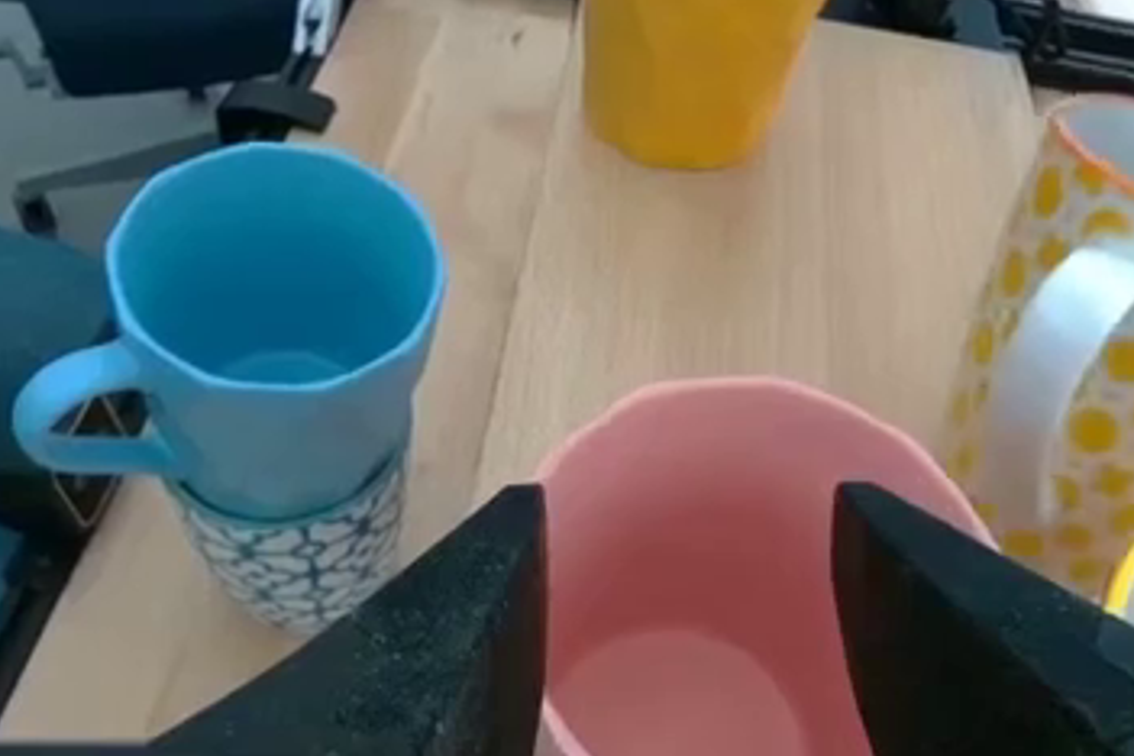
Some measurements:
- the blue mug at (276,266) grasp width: 8.2 cm.
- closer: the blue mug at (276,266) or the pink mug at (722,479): The pink mug.
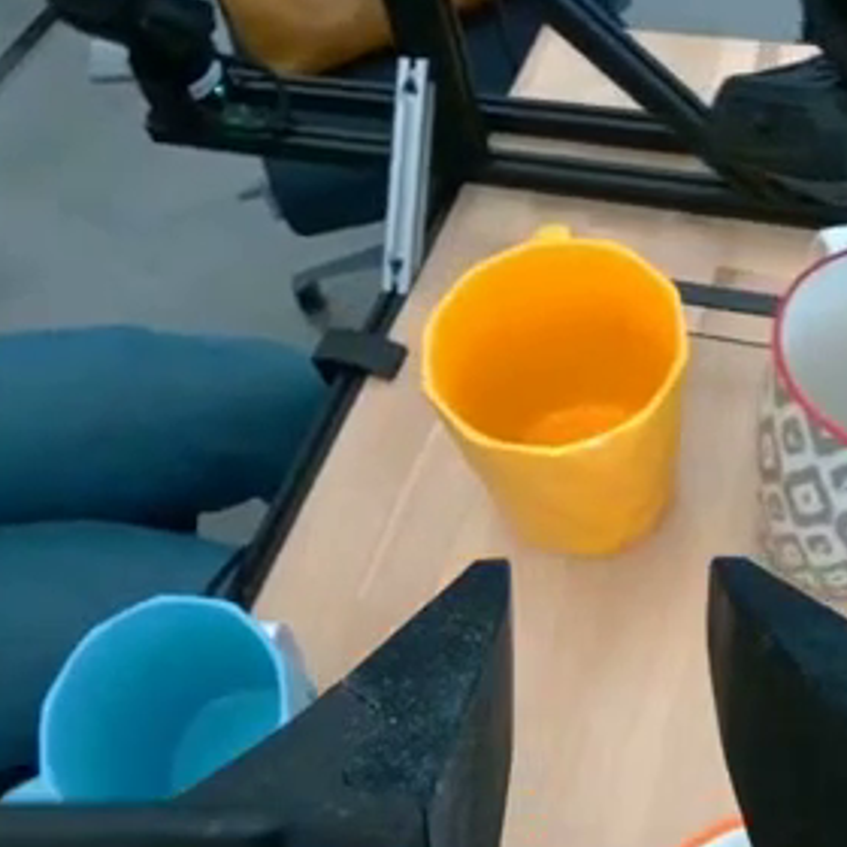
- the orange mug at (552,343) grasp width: 8.4 cm.
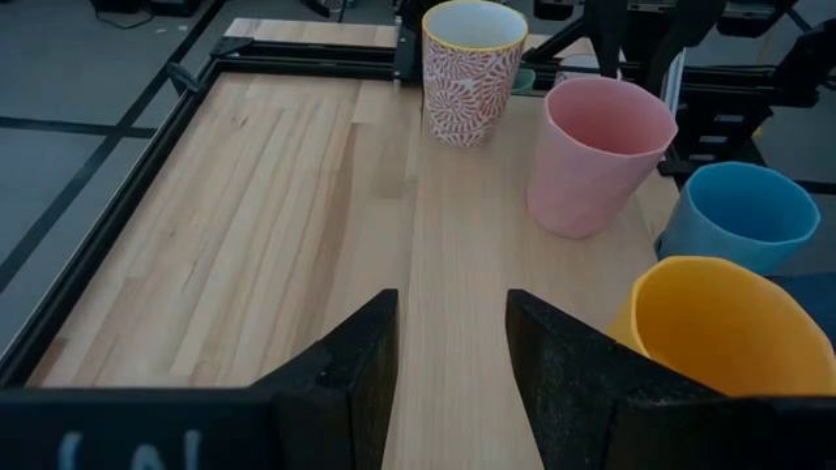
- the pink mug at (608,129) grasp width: 7.8 cm.
